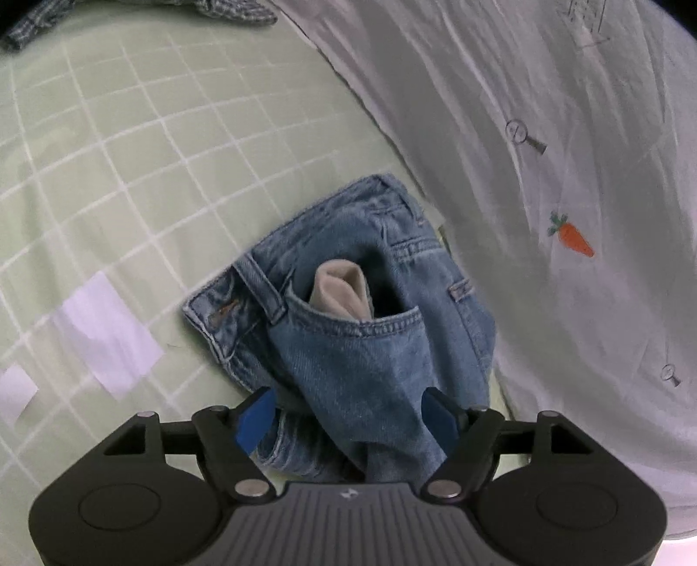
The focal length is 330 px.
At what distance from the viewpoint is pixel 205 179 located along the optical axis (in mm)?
192

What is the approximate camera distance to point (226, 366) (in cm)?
17.6

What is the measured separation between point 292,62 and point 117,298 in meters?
0.294

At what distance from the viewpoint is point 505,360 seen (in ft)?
1.601

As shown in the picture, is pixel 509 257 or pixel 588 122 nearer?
pixel 588 122

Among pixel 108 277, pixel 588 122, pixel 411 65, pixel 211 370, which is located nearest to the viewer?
pixel 108 277

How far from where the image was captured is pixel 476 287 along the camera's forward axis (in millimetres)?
445

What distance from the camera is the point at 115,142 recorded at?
0.144m

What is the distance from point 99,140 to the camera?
0.447 feet

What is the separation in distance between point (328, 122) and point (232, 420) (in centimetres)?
30.3

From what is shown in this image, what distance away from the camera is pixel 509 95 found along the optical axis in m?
0.269

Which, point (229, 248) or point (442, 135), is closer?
point (229, 248)

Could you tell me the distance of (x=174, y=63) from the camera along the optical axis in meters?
0.172

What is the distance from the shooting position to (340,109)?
0.311 m

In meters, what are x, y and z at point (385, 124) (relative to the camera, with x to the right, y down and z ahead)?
(0.046, -0.235, 0.356)

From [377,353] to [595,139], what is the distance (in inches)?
13.81

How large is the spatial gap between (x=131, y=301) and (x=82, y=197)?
2.83 inches

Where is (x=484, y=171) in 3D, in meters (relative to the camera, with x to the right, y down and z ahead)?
(0.164, -0.170, 0.341)

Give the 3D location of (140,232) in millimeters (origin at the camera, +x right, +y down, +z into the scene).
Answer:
(-123, -47, 158)

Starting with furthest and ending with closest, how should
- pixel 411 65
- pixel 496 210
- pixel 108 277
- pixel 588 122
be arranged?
pixel 496 210 → pixel 411 65 → pixel 588 122 → pixel 108 277

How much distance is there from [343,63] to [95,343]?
15.43 inches

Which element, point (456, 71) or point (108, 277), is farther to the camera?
point (456, 71)

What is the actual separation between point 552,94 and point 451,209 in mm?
205
